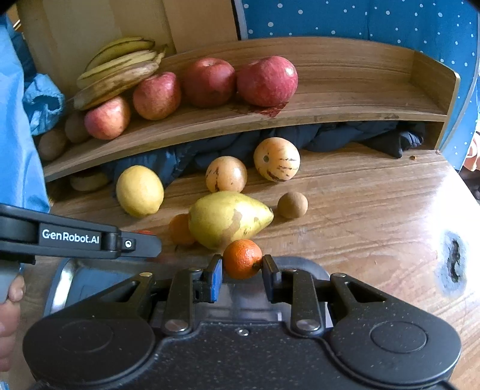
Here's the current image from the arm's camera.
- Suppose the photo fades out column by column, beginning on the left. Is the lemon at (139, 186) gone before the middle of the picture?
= yes
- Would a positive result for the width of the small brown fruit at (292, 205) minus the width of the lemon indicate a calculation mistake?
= yes
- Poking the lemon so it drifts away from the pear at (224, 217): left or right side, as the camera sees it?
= right
